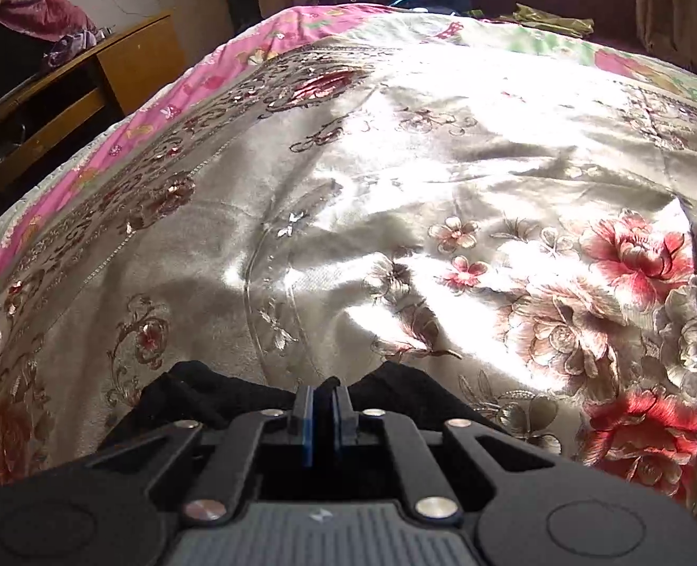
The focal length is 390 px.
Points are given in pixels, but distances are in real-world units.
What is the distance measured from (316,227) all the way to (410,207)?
7.9 cm

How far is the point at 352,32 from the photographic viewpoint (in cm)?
74.8

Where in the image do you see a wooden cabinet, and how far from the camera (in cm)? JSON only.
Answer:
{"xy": [88, 84], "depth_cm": 89.0}

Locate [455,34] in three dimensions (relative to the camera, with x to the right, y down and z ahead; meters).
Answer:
(0.225, -0.508, 0.667)

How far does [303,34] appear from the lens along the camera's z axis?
2.609 ft

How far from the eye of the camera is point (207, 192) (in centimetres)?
37.4

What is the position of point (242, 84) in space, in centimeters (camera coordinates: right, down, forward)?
(-17.7, -34.7, 60.3)

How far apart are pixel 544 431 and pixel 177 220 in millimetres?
345

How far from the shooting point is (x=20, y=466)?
19.9cm

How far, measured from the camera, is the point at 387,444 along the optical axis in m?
0.077

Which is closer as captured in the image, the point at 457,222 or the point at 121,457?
the point at 121,457

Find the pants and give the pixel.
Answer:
[199,395]

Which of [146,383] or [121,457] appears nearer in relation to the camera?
[121,457]

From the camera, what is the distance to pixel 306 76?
55.9 centimetres

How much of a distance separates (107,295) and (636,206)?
0.478 meters

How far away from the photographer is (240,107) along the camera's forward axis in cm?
52.2

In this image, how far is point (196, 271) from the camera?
0.288 metres

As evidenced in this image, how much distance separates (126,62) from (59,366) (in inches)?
43.97

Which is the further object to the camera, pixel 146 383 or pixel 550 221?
pixel 550 221

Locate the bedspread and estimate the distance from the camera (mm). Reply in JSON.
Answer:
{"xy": [379, 184], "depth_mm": 344}
